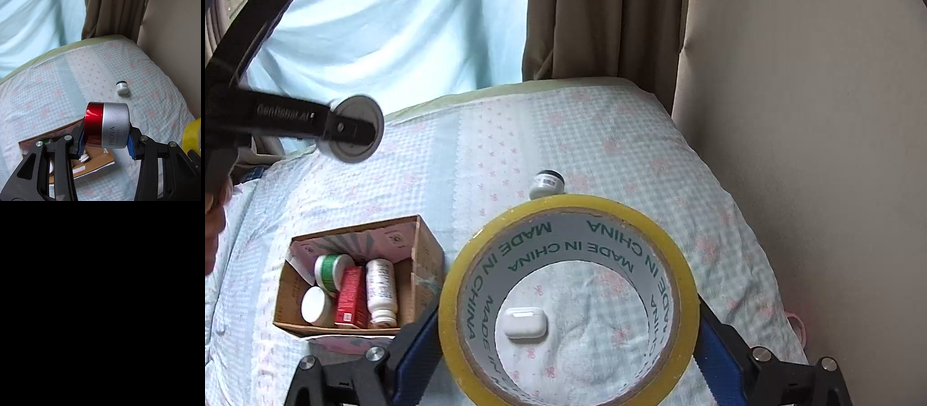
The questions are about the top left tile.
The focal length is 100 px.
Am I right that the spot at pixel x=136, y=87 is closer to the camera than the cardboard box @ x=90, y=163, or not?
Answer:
no
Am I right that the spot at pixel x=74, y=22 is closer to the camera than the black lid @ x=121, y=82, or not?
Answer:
no
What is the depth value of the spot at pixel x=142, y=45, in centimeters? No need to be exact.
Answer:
About 76 centimeters.
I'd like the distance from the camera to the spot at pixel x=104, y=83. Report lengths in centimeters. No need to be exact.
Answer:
Its depth is about 49 centimeters.
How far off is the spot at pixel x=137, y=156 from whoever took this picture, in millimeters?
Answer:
Its depth is about 64 millimeters.
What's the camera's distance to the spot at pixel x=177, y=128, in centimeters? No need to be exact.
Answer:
I'd say 39 centimeters.
